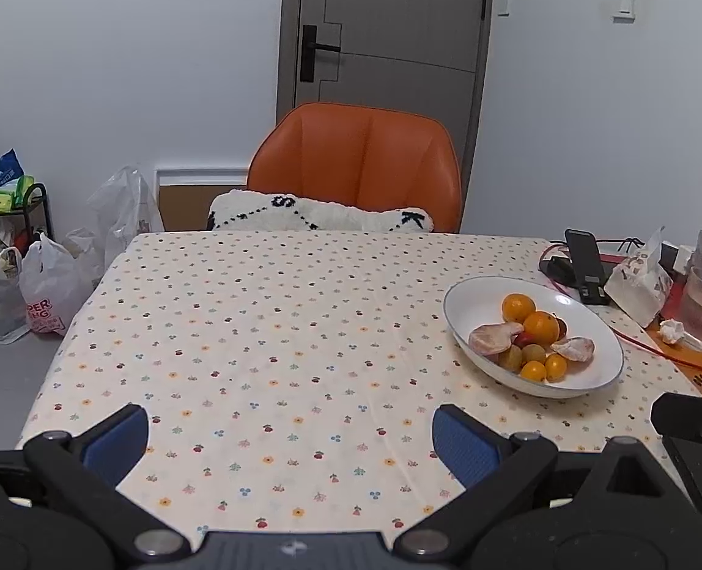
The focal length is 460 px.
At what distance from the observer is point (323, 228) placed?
3.052 feet

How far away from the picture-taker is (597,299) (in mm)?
591

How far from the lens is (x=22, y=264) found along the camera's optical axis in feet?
4.138

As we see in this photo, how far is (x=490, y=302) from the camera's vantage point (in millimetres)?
513

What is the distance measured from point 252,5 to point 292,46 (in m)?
0.232

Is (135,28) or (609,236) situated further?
(135,28)

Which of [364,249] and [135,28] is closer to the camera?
[364,249]

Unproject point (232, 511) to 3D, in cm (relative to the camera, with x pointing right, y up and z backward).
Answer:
(-7.3, -14.7, -26.1)

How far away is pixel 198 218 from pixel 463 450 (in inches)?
70.62

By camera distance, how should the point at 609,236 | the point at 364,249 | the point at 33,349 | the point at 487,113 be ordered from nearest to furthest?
the point at 364,249, the point at 609,236, the point at 33,349, the point at 487,113

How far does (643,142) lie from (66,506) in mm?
1365

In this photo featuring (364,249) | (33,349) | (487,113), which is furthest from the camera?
(487,113)

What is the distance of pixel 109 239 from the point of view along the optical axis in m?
1.559

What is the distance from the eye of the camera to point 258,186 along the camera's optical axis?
0.979 meters

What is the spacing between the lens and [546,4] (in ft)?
4.286

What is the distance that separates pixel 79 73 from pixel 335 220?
1.346 metres

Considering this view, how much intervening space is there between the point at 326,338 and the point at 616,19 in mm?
1310

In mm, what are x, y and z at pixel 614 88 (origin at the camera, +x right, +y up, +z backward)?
(799, 579, -1098)

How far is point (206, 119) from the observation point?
1.670m

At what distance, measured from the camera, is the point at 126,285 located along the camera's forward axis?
49.2 centimetres

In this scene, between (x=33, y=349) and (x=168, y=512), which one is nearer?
(x=168, y=512)

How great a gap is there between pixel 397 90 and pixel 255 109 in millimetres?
593

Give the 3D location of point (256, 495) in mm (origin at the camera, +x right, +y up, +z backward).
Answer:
(-60, -140, -276)
